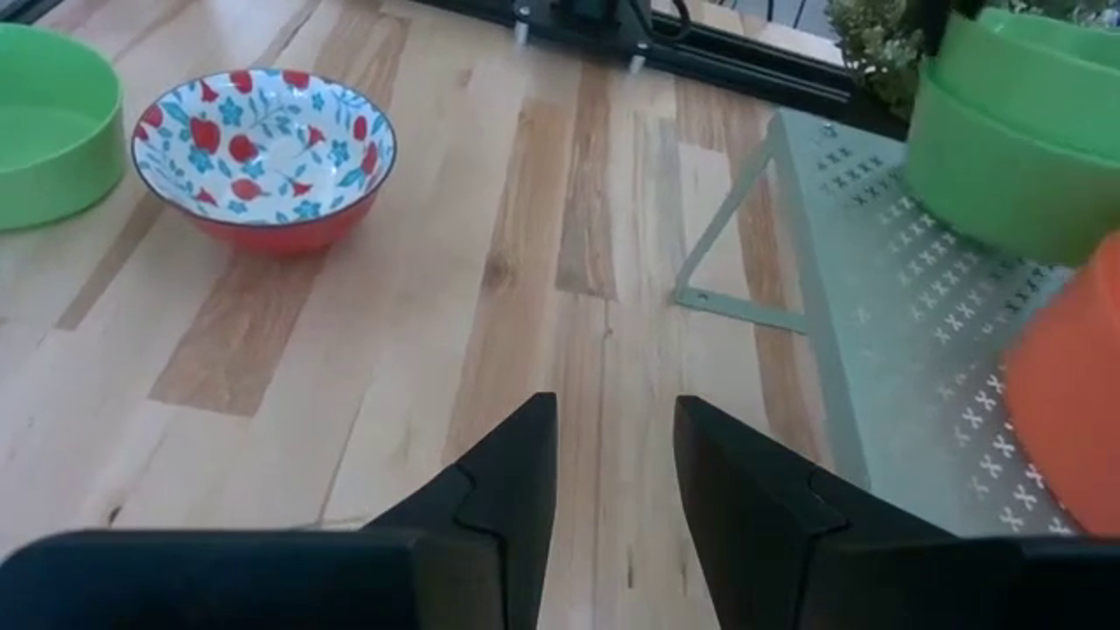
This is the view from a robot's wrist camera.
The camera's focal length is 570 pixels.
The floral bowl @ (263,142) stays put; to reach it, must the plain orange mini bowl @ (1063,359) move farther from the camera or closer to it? farther
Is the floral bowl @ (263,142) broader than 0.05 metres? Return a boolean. True
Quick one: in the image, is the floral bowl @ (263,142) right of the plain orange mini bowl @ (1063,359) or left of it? left
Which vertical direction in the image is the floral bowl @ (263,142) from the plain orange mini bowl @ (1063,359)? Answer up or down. up
